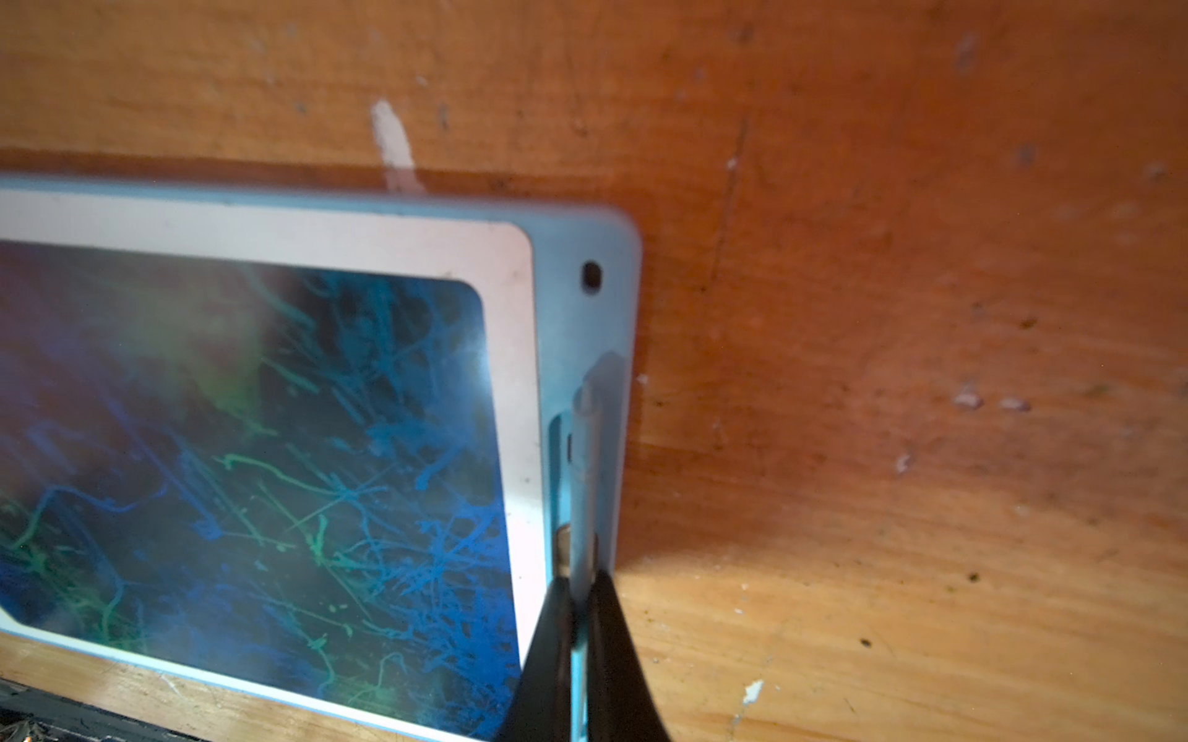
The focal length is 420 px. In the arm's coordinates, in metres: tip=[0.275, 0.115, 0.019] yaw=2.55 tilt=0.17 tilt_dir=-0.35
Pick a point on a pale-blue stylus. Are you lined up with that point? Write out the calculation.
Pale-blue stylus: at (587, 449)
Where the gripper would land: (591, 576)
Gap right in the image ≈ 0.000 m
Gap up in the image ≈ 0.042 m
Image right, in the arm's axes = (cos(yaw), sin(yaw)) = (cos(2.55), sin(2.55)) = (-0.830, 0.558)
Image up, in the arm's axes = (-sin(yaw), cos(yaw)) = (-0.558, -0.830)
Move = gap right × image right + gap up × image up = 0.000 × (-0.830, 0.558) + 0.042 × (-0.558, -0.830) = (-0.023, -0.035) m
Target = tip + move = (0.275, 0.115) + (-0.023, -0.035) = (0.252, 0.080) m
Distance to move = √((-0.023)² + (-0.035)²) = 0.042 m
Lined up (within 0.02 m)? 0.042 ≥ 0.02, so no
